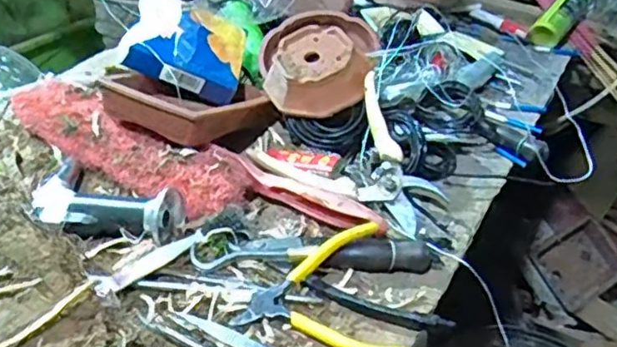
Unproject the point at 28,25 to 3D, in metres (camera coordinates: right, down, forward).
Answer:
(-0.823, -0.436, 1.793)

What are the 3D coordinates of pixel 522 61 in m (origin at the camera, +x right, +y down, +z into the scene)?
(0.259, -0.136, 0.745)

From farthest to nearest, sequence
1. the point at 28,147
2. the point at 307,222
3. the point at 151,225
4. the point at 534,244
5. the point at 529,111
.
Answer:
1. the point at 534,244
2. the point at 529,111
3. the point at 28,147
4. the point at 307,222
5. the point at 151,225

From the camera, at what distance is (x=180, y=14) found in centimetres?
63.2

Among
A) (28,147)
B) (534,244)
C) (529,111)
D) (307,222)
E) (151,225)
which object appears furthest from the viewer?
(534,244)

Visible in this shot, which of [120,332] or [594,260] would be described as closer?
[120,332]

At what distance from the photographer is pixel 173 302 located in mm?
443

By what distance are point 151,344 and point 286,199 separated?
0.543 ft

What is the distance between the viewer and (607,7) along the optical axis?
78.9 cm

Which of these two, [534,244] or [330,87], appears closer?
[330,87]

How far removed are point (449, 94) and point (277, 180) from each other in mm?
235

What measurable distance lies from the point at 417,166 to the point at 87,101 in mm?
313

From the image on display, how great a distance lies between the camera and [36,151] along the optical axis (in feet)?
1.883

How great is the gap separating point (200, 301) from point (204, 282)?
21 millimetres

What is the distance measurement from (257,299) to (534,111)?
0.392m

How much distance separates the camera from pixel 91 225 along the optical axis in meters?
0.475

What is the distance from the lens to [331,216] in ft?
1.657

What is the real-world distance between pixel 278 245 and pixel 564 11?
52.4cm

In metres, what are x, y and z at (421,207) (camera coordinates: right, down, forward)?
(0.099, 0.030, 0.541)

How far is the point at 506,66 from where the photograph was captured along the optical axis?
2.364ft

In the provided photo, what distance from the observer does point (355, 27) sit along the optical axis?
0.648 metres

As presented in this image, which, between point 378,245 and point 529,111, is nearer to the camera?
point 378,245

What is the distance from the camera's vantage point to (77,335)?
0.224 metres
